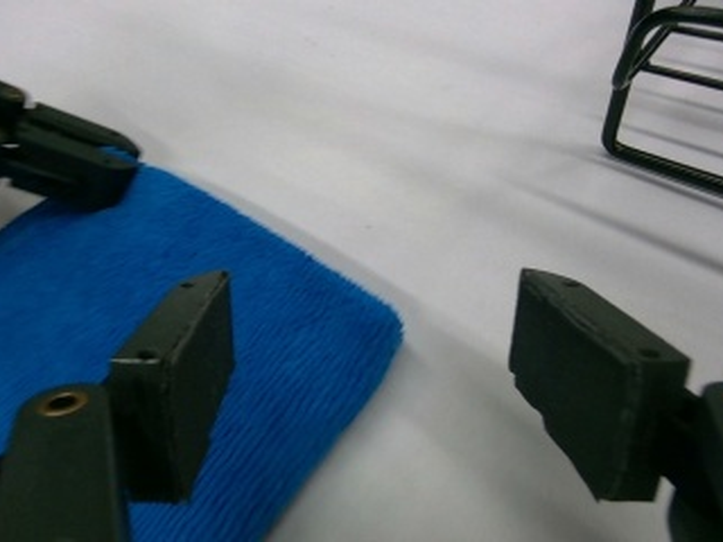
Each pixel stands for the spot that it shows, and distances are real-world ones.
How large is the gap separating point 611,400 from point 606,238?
8.9 centimetres

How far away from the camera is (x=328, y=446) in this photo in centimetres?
12.5

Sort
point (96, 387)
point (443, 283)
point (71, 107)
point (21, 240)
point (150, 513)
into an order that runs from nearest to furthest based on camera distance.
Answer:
1. point (96, 387)
2. point (150, 513)
3. point (443, 283)
4. point (21, 240)
5. point (71, 107)

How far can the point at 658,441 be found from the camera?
0.231 ft

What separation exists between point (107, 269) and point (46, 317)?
24 millimetres

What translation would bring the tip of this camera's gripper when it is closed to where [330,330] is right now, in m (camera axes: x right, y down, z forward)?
(-0.010, 0.009, 0.010)

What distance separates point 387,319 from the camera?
131mm

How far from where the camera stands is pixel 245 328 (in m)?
0.128

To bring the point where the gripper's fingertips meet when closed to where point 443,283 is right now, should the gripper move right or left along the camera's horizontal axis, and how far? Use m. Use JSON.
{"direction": "right", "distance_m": 0.023}

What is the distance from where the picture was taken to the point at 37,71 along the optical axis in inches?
10.77

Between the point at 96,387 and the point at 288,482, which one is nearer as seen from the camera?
the point at 96,387

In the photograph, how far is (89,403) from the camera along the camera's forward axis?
0.061 metres

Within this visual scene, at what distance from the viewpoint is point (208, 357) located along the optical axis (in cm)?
8.0

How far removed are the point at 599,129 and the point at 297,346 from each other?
127mm

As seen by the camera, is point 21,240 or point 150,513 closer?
point 150,513

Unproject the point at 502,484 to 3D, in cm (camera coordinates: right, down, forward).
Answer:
(3.3, 5.0, 11.7)

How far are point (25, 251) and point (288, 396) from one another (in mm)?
125

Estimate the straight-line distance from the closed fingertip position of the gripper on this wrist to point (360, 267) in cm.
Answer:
4.6

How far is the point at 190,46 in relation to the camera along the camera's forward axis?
0.253 meters

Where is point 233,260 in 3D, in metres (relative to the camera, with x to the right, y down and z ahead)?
(-0.040, -0.003, 0.150)

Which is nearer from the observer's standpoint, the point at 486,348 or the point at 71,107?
the point at 486,348

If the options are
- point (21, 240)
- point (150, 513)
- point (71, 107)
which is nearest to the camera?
point (150, 513)

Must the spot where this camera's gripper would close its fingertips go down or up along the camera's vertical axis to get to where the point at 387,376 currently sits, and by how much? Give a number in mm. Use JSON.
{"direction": "down", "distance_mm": 23}

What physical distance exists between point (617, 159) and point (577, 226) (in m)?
0.031

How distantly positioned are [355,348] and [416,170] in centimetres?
7.9

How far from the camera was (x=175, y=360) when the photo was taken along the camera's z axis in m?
0.066

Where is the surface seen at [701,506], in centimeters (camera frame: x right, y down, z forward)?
(4.2, 2.9, 6.3)
